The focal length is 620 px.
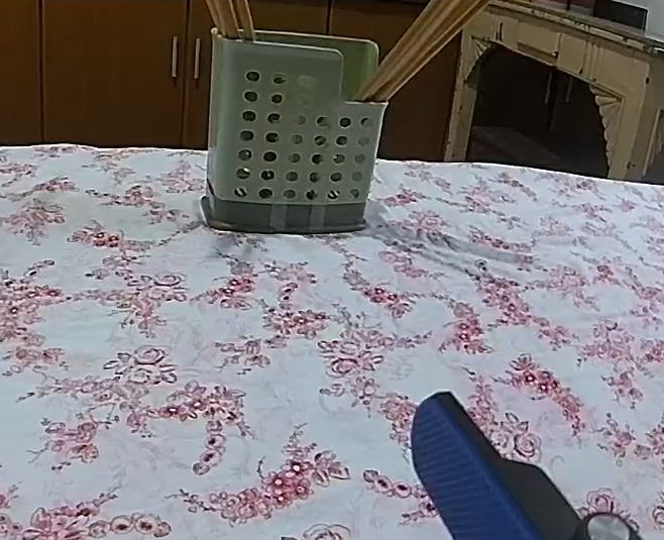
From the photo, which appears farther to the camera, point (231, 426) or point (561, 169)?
point (561, 169)

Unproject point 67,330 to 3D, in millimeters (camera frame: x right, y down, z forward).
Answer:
(-146, 35, 322)

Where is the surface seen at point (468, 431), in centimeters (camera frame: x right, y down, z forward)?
(2.6, 2.9, 10.9)

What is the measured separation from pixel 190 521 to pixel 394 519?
0.087 m

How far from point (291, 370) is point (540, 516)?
25.3 centimetres

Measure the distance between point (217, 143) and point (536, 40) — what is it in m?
1.140

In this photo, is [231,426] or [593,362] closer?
[231,426]

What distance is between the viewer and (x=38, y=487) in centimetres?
22.5

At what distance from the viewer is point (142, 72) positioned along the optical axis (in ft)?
4.910

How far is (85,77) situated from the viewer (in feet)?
4.762

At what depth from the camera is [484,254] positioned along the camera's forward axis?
0.507m

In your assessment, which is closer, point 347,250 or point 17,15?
point 347,250

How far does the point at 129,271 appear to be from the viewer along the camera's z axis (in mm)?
389

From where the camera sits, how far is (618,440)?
324 mm

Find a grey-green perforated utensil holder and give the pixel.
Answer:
(294,149)

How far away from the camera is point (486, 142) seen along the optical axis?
1590 millimetres

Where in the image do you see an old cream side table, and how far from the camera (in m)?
[637,99], 1.039 m

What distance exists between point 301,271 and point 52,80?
1308 millimetres

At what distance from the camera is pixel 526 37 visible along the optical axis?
136.7 centimetres
